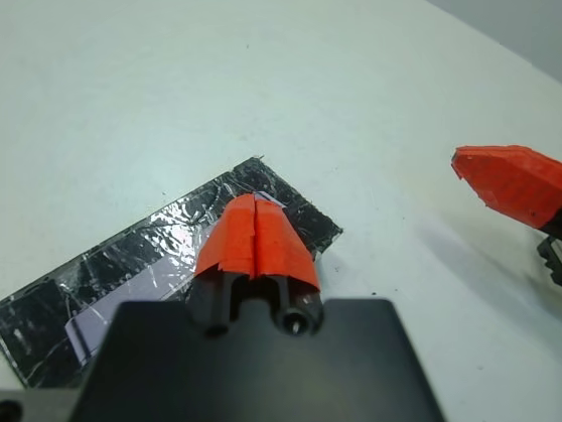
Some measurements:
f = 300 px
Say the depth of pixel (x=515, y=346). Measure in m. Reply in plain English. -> The distance from the camera to pixel (x=515, y=346) is 0.155 m.
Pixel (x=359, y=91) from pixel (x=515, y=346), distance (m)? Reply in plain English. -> Measured point to point, pixel (x=359, y=91) and pixel (x=515, y=346) are 0.210 m apart.
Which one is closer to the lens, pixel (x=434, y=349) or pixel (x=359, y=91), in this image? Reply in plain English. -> Between pixel (x=434, y=349) and pixel (x=359, y=91), the one more in the foreground is pixel (x=434, y=349).
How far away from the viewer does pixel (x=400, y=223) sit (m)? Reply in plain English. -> Pixel (x=400, y=223) sits 0.185 m from the camera.
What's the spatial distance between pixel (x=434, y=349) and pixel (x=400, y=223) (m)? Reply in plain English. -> As the crow flies, pixel (x=434, y=349) to pixel (x=400, y=223) is 0.072 m.
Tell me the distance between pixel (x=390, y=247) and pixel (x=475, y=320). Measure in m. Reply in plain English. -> Pixel (x=390, y=247) and pixel (x=475, y=320) are 0.054 m apart.
